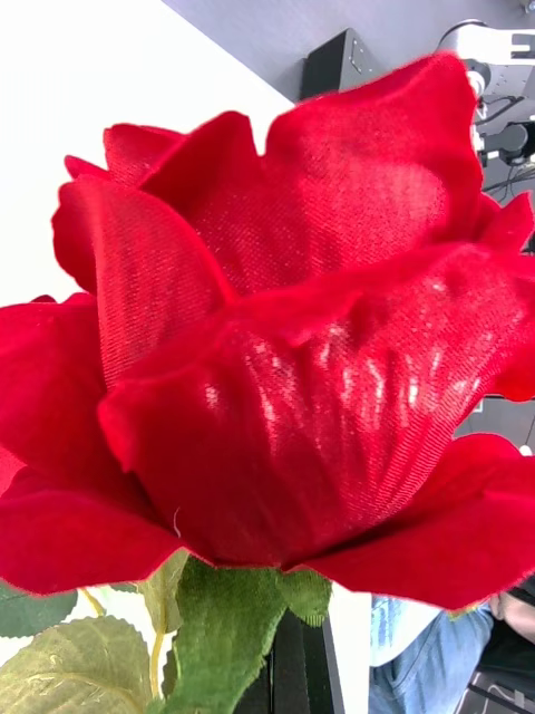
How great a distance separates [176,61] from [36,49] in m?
0.091

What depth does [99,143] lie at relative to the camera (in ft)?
0.782

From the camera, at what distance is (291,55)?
1.535 metres

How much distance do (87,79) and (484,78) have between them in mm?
1335

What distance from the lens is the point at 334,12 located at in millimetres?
1727

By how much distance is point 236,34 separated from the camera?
1.356 metres

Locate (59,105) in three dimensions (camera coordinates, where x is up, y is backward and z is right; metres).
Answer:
(0.130, -0.223, -0.104)

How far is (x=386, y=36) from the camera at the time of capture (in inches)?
79.34

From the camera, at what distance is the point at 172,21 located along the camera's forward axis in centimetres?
27.5

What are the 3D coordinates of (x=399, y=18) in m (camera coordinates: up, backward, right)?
(1.655, -2.107, 0.670)

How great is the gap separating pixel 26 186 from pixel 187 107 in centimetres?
12.6

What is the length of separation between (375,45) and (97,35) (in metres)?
2.181

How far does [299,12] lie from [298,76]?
24.4 centimetres

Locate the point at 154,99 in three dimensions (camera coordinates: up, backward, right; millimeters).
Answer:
(157, -264, -65)

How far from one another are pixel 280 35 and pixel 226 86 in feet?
4.947

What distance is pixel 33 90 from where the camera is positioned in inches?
8.43

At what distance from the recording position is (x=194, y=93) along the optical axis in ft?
0.939

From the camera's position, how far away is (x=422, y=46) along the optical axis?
229.0 centimetres
